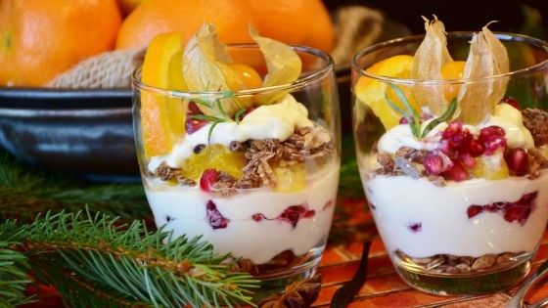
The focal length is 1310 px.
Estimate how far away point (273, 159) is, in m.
0.506
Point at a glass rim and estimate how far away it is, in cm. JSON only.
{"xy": [247, 92], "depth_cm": 50.5}
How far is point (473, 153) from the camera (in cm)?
49.5
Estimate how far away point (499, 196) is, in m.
0.503
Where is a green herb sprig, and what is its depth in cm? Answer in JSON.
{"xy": [416, 115], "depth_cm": 50.3}
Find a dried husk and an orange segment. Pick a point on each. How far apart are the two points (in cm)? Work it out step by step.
Dried husk: at (479, 67), depth: about 51.0 cm
Orange segment: at (161, 106), depth: about 51.4 cm
Offset in the image plane: about 12.5 cm
Depth offset = 51.4 - 51.0 = 0.4 cm
Distance = sqrt(offset in the image plane^2 + depth offset^2) = sqrt(12.5^2 + 0.4^2) = 12.5 cm
